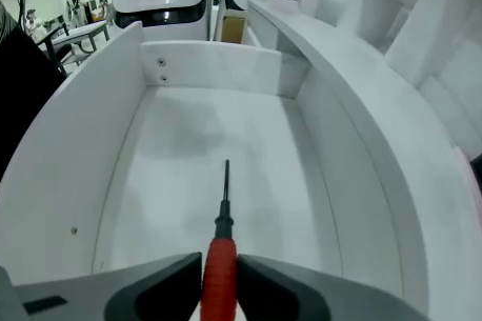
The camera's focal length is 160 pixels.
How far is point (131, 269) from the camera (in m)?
0.074
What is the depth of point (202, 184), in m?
0.184
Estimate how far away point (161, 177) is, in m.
0.182
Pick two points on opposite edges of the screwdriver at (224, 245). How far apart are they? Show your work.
Real size: about 2.1 cm
Edge pixels: (209, 244), (236, 246)
Size in the image = sqrt((236 - 209)^2 + (246 - 244)^2) = 27 px
